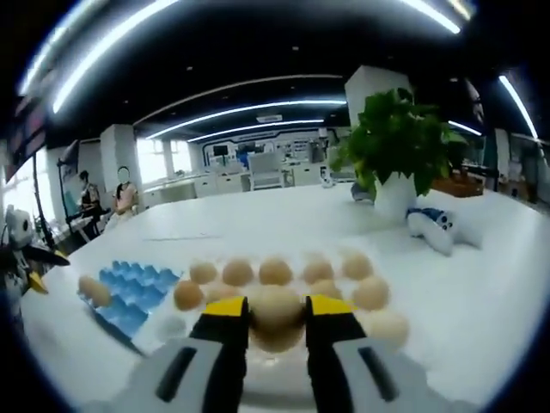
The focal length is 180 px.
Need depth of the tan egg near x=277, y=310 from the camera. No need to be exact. About 0.10m from the camera.
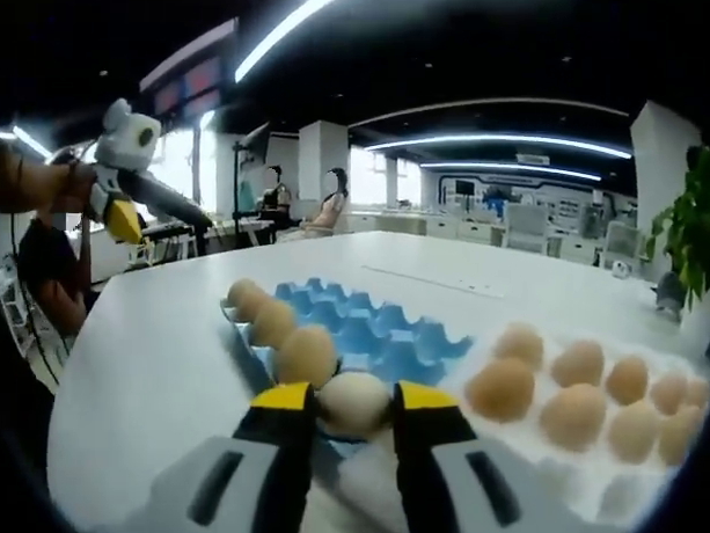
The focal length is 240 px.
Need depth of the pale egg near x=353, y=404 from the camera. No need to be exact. About 0.10m from the camera.
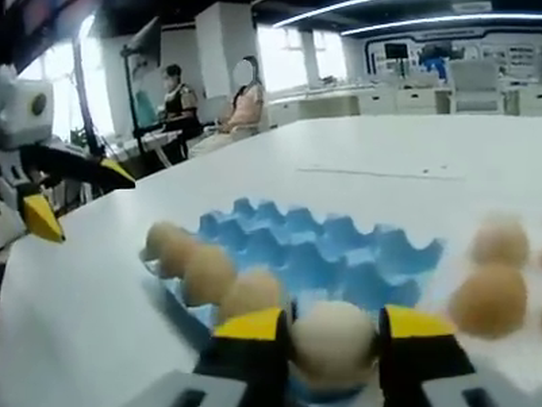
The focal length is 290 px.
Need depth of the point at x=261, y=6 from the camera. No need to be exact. About 4.16m from the camera.
